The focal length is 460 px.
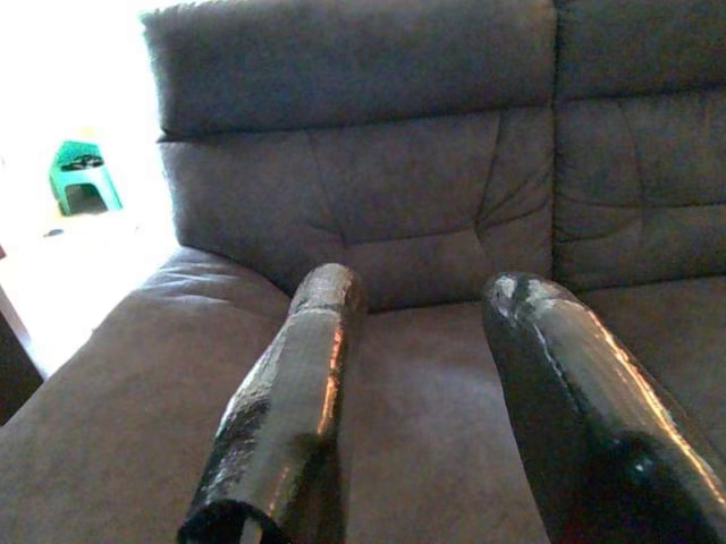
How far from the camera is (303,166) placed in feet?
2.463

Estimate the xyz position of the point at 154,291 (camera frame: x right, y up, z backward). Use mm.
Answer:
(-307, -39, -678)

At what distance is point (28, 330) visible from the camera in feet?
3.700

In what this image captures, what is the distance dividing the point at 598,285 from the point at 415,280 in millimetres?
343

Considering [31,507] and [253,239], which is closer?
[31,507]

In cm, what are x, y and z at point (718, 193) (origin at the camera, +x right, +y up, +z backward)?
(62.8, 12.7, -79.9)

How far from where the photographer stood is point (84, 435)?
1.416 feet

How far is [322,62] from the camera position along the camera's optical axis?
704 mm

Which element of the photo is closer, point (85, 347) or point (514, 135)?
point (85, 347)

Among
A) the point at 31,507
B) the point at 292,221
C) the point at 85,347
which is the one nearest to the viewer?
the point at 31,507

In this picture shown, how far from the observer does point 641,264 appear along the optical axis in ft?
2.686

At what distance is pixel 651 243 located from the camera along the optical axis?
2.664 ft

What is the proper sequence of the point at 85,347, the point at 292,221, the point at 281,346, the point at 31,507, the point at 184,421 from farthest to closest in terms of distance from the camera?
the point at 292,221 > the point at 85,347 > the point at 184,421 > the point at 31,507 > the point at 281,346

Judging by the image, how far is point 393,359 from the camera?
66.8 centimetres

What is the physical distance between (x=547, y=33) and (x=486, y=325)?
2.596 ft

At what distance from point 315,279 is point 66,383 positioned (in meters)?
0.541

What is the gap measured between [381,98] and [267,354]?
729mm

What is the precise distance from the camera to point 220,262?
30.08 inches

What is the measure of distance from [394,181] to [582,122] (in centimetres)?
34.7

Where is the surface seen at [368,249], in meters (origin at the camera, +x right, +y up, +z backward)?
(0.011, 0.026, -0.775)

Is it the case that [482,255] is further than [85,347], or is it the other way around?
[482,255]

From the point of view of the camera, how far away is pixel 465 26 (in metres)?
0.703

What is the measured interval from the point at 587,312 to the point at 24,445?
524 mm
